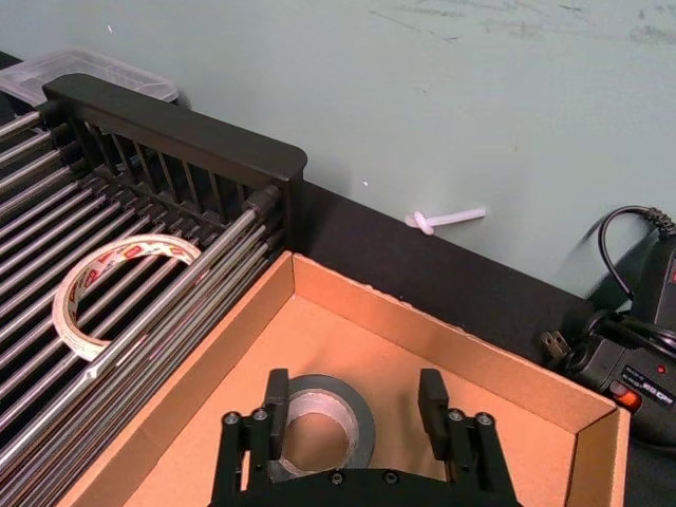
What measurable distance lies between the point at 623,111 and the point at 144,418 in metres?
0.282

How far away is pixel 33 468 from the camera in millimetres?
153

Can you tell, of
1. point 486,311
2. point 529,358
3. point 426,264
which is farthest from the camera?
point 426,264

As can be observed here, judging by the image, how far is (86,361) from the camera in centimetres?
24.3

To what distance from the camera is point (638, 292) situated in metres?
0.230

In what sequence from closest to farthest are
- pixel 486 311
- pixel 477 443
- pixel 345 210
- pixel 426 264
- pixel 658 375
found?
pixel 477 443 < pixel 658 375 < pixel 486 311 < pixel 426 264 < pixel 345 210

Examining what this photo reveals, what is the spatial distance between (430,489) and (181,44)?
0.394 m

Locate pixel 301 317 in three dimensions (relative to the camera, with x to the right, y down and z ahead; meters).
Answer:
(-0.026, 0.038, 0.275)

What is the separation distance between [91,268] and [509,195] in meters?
0.282

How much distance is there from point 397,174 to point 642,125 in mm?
157

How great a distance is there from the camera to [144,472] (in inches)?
8.02

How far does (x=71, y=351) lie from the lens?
242 millimetres

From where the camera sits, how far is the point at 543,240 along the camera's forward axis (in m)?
0.290

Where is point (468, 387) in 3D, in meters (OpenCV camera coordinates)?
(0.076, 0.076, 0.246)

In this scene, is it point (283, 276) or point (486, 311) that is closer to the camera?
point (283, 276)

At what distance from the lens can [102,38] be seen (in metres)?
0.423

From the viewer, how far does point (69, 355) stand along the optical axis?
0.238 metres

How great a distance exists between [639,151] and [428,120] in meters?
0.123

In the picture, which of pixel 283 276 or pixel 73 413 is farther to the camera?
pixel 283 276

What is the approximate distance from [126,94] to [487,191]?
10.43 inches

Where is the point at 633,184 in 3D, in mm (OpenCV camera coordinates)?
(166, -43, 234)

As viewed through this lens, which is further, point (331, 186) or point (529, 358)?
point (331, 186)

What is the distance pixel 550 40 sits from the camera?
0.213 meters
